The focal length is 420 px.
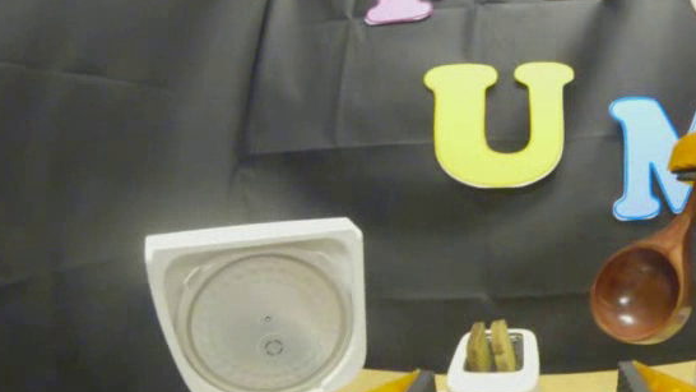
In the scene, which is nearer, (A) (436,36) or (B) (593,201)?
(B) (593,201)

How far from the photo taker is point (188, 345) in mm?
416

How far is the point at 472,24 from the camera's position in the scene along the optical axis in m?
0.918

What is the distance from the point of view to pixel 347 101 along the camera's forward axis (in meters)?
1.028

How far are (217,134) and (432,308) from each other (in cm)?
74.6

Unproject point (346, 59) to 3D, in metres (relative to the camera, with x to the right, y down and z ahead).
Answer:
(-0.028, -0.402, 1.037)

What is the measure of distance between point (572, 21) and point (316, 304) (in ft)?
3.042

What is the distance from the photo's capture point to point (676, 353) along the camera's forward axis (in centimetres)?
67.9

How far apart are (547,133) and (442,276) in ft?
1.510

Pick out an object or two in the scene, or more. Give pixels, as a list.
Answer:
- wooden spoon (648,282)

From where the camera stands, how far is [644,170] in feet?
2.440

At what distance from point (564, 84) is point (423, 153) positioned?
1.269ft

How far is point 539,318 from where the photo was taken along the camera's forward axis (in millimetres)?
847

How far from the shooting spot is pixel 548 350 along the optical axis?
0.836 metres

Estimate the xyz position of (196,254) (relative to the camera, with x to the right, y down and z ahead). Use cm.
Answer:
(-16.1, 6.4, 40.0)

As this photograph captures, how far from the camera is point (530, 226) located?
856mm

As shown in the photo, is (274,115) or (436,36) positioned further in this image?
(274,115)

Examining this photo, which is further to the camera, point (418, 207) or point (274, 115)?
point (274, 115)
